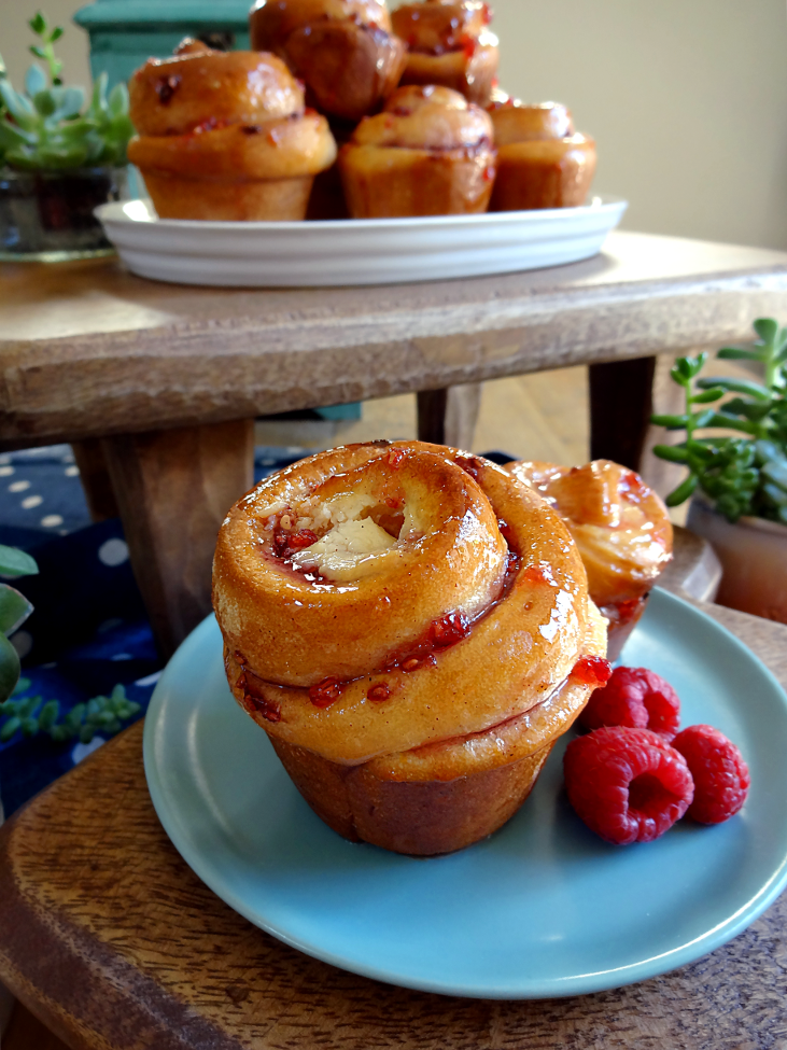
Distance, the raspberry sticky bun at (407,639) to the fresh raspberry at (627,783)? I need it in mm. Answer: 53 mm
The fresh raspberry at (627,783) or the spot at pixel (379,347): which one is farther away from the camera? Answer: The spot at pixel (379,347)
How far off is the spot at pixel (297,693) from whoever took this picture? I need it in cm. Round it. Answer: 20 cm
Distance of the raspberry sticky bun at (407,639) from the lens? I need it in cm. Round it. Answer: 19 cm
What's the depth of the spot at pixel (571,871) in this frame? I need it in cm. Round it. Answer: 20 cm
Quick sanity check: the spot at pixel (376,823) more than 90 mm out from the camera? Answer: Yep
